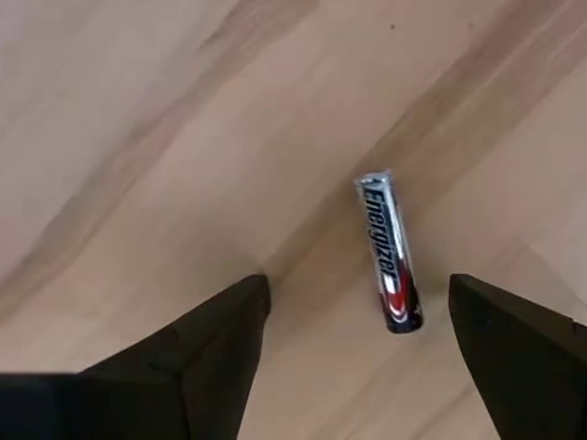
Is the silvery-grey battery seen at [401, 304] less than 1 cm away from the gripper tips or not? no
